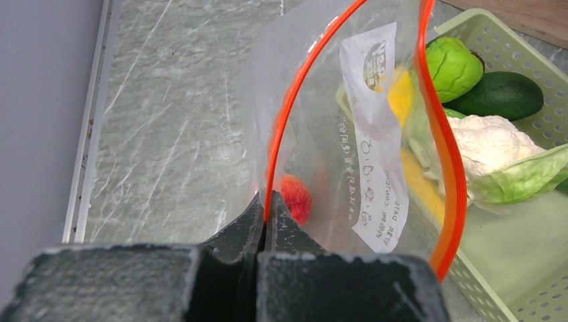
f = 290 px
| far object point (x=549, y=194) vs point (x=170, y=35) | Point (x=170, y=35) |
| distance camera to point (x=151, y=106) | 42.4 centimetres |
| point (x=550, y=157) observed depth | 21.5 centimetres |
